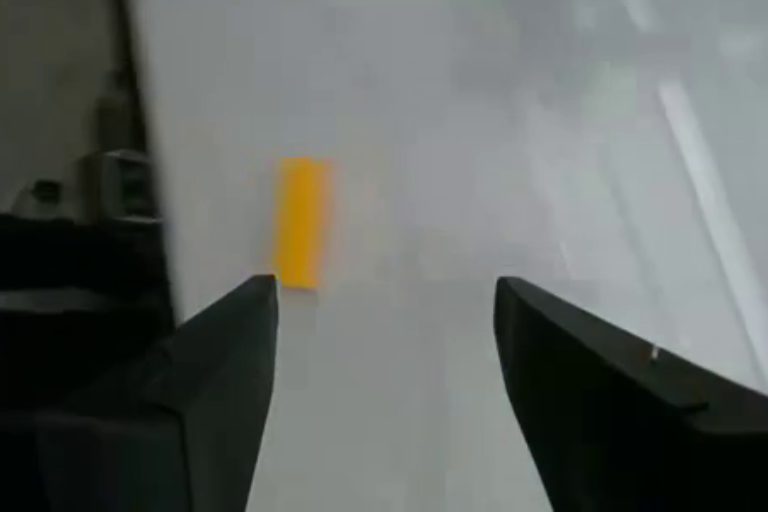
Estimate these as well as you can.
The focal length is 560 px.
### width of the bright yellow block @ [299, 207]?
2.9 centimeters.

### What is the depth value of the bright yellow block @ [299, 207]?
34.2 centimeters.

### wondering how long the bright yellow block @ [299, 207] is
7.8 centimeters.

